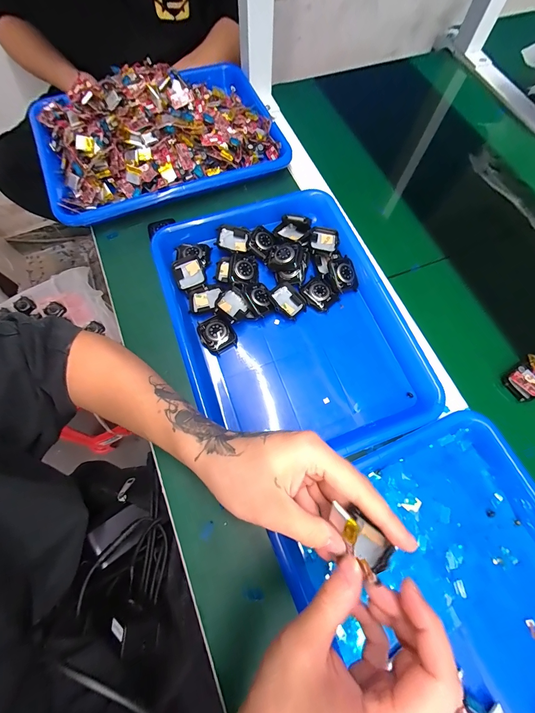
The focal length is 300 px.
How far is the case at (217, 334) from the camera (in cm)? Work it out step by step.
Endpoints: (208, 318), (224, 350)
Actual size ~ 4.2 cm
Size in the image = sqrt((224 - 208)**2 + (350 - 318)**2) = 36 px
Distance from the camera = focal length * actual size / size in the image = 300 * 4.2 / 36 = 35.0 cm
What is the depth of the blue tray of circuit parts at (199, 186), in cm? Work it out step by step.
Endpoints: (41, 168), (268, 112)
Actual size ~ 34.6 cm
Size in the image = sqrt((268 - 41)**2 + (168 - 112)**2) = 234 px
Distance from the camera = focal length * actual size / size in the image = 300 * 34.6 / 234 = 44.4 cm
